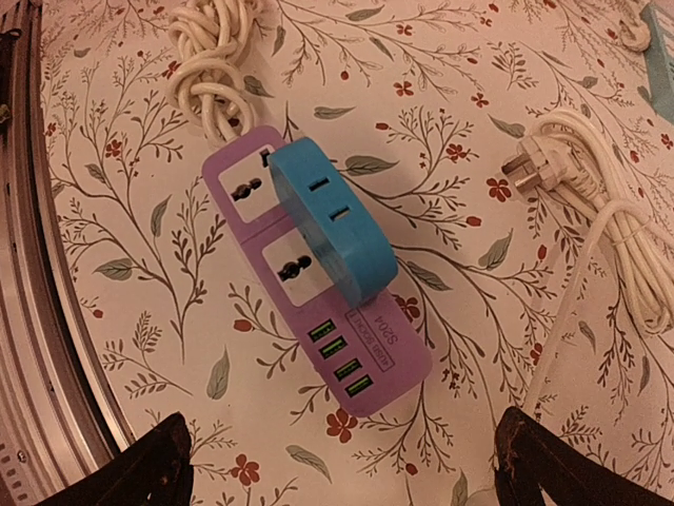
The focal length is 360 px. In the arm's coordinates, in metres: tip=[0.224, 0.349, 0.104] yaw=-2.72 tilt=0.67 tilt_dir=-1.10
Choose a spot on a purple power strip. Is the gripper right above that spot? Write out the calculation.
Purple power strip: at (371, 357)
Going straight down, the gripper lands at: (347, 399)
Error right in the image ≈ 0.012 m
Error up in the image ≈ 0.019 m
Image right, in the arm's axes = (cos(yaw), sin(yaw)) = (cos(-2.72), sin(-2.72)) = (-0.912, -0.409)
Image up, in the arm's axes = (-sin(yaw), cos(yaw)) = (0.409, -0.912)
Move = error right * image right + error up * image up = 0.012 * (-0.912, -0.409) + 0.019 * (0.409, -0.912) = (-0.003, -0.022) m
New position = tip + move = (0.224, 0.349) + (-0.003, -0.022) = (0.221, 0.327) m
Length of the move = sqrt((-0.003)^2 + (-0.022)^2) = 0.022 m
Lined up (within 0.02 m)? 0.022 >= 0.02, so no
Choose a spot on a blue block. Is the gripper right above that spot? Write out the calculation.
Blue block: at (344, 237)
Going straight down, the gripper lands at: (347, 399)
Error right in the image ≈ 0.002 m
Error up in the image ≈ 0.061 m
Image right, in the arm's axes = (cos(yaw), sin(yaw)) = (cos(-2.72), sin(-2.72)) = (-0.912, -0.409)
Image up, in the arm's axes = (-sin(yaw), cos(yaw)) = (0.409, -0.912)
Move = error right * image right + error up * image up = 0.002 * (-0.912, -0.409) + 0.061 * (0.409, -0.912) = (0.023, -0.056) m
New position = tip + move = (0.224, 0.349) + (0.023, -0.056) = (0.247, 0.293) m
Length of the move = sqrt(0.023^2 + (-0.056)^2) = 0.061 m
Lined up (within 0.02 m)? 0.061 >= 0.02, so no
